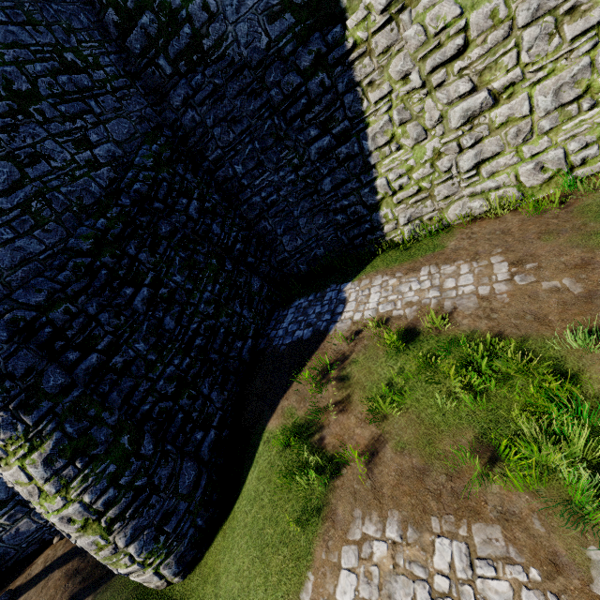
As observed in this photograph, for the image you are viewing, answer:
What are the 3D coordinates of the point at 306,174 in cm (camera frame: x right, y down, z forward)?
(19, -383, 918)

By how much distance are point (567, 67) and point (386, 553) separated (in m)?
9.60

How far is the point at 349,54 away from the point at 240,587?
36.8ft

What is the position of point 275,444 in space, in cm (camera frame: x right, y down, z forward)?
(-51, 296, 614)

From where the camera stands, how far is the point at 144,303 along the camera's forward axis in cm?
705

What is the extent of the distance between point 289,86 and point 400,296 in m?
6.35

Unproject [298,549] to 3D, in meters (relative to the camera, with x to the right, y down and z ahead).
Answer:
(-0.02, 3.95, 4.74)

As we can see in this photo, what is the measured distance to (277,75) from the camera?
8.11 metres

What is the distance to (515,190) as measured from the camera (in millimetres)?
7441

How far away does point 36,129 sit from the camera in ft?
21.5

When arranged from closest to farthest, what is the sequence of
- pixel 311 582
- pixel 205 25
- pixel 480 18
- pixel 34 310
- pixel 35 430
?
pixel 311 582 < pixel 35 430 < pixel 34 310 < pixel 480 18 < pixel 205 25

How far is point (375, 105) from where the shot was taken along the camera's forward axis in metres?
7.68

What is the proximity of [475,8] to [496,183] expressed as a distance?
141 inches

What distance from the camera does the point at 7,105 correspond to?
20.4 feet

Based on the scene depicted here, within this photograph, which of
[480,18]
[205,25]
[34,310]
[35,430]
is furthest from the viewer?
[205,25]

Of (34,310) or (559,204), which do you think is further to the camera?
(559,204)

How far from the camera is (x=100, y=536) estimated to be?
16.8 ft

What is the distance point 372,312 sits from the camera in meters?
7.35

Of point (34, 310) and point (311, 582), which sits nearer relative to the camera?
point (311, 582)

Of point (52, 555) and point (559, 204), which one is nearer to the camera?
point (559, 204)

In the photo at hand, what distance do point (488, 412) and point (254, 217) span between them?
27.3ft

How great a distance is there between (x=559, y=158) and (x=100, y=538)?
39.2ft

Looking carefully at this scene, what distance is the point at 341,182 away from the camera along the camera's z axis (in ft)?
29.2
